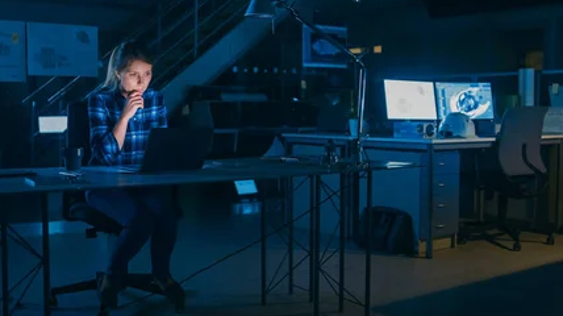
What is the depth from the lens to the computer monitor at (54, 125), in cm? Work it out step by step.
Edge pixels: (38, 124), (67, 124)
Physical size parallel to the image plane ≈ 30.6 cm
Size in pixels = 67 - 38 = 29 px
Focal length ≈ 680 px
Distance = focal length · physical size / size in pixels = 680 · 30.6 / 29 = 717.5 cm
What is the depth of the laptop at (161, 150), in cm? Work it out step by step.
Edge pixels: (121, 167), (202, 165)
Physical size parallel to the image plane ≈ 33.4 cm
Size in pixels = √((202 - 121)² + (167 - 165)²) = 81 px
Distance = focal length · physical size / size in pixels = 680 · 33.4 / 81 = 280.4 cm
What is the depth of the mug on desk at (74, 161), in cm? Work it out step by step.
Edge pixels: (73, 147), (73, 171)
Physical size parallel to the image plane ≈ 10.0 cm
Size in pixels = 171 - 147 = 24 px
Distance = focal length · physical size / size in pixels = 680 · 10.0 / 24 = 283.3 cm
